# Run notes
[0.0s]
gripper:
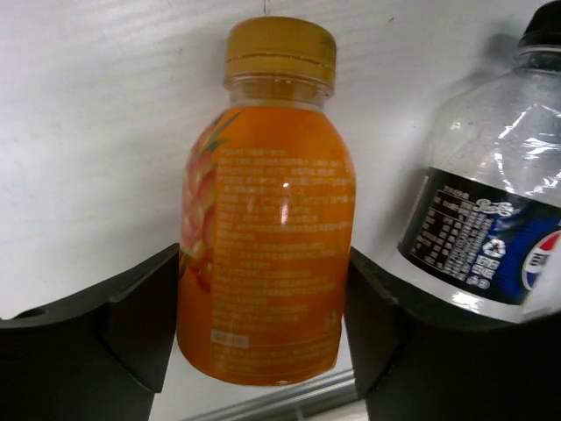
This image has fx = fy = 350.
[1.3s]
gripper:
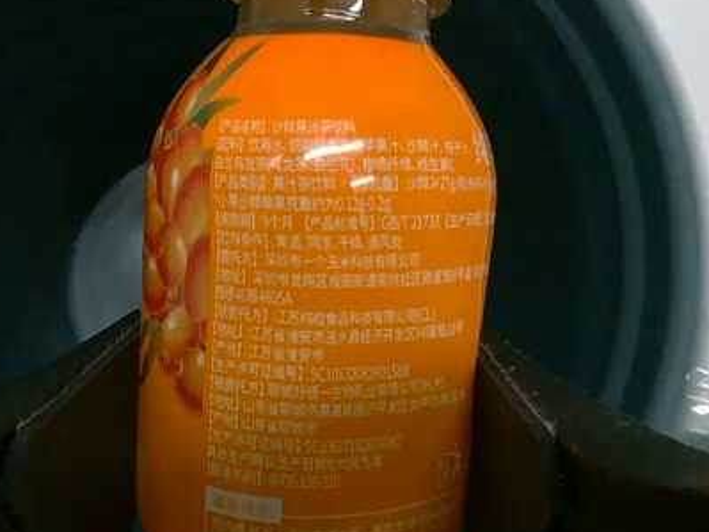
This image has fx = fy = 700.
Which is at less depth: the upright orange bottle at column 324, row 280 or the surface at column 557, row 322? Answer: the upright orange bottle at column 324, row 280
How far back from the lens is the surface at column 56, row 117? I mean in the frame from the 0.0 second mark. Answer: 5.3 in
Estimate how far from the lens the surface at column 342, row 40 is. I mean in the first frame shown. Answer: 5.6 in
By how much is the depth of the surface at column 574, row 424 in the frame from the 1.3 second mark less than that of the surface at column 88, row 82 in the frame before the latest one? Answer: 1.7 in
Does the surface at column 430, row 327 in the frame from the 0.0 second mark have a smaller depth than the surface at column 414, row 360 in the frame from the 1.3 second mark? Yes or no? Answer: yes
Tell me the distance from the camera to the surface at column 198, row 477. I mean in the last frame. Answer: 4.1 in
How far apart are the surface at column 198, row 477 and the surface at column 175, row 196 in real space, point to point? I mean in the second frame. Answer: 1.7 in
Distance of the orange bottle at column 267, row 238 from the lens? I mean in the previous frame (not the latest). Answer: 4.0 in
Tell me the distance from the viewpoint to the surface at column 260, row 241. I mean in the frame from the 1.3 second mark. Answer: 3.9 in
